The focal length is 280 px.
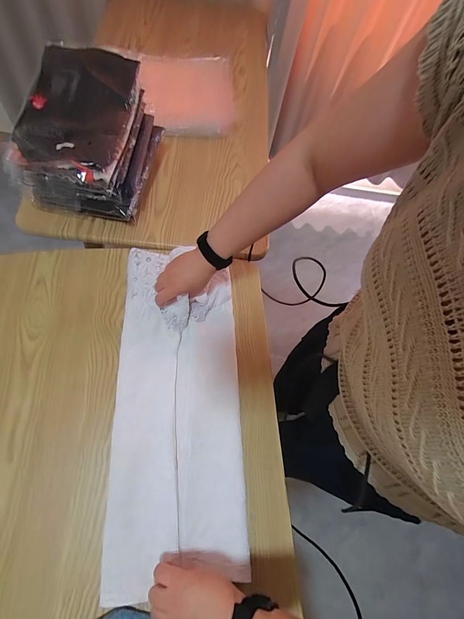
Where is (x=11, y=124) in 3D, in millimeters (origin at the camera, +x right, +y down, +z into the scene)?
(-1470, -1200, 1810)

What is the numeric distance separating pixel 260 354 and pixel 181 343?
15.9 centimetres

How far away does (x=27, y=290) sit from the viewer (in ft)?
1.800

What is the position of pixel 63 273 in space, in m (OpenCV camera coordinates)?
(-0.370, -0.075, 0.579)

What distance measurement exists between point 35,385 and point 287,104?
5.498 ft

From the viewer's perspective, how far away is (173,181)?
0.721 m

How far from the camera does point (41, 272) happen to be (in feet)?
1.873

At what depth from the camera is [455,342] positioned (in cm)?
19.4

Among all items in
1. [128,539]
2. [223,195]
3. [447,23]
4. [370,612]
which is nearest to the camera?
[447,23]

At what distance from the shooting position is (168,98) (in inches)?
39.81

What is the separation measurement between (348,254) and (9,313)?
1.681 m

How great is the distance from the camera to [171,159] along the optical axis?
75.9 centimetres

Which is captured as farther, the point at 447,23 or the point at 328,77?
the point at 328,77

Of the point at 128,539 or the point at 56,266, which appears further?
the point at 56,266

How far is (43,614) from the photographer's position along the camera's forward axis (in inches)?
13.30

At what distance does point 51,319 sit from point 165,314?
0.744ft

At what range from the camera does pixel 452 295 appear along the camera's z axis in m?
0.201

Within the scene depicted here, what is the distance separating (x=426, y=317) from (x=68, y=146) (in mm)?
608

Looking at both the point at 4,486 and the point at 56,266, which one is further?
the point at 56,266

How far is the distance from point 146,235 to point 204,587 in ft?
2.062

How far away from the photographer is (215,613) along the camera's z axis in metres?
0.306

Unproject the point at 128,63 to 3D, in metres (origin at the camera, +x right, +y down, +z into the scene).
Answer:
(-0.214, -0.480, 0.584)

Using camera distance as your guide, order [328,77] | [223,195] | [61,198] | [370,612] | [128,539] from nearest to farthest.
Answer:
1. [128,539]
2. [61,198]
3. [223,195]
4. [370,612]
5. [328,77]
